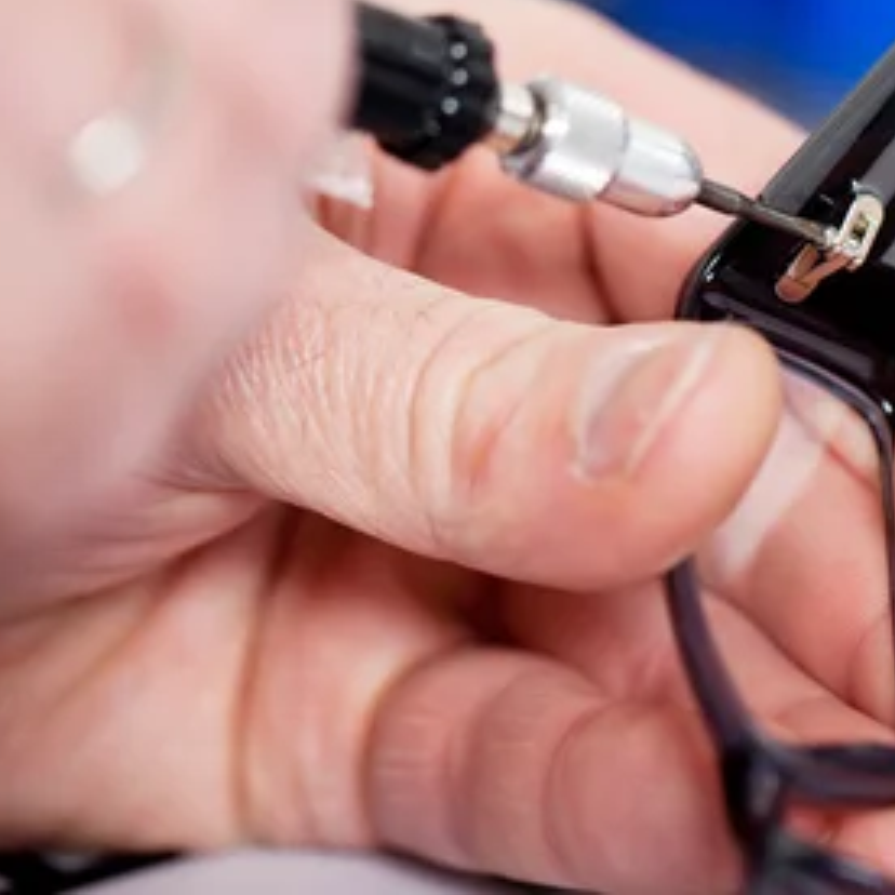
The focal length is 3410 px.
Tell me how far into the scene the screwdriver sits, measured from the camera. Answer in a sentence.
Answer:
In this image, the depth of the screwdriver is roughly 27.9 cm.
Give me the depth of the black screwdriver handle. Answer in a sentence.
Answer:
As far as I can tell, the black screwdriver handle is 26.9 cm from the camera.
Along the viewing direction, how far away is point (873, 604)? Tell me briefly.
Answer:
Along the camera's viewing axis, point (873, 604) is 30.9 cm out.
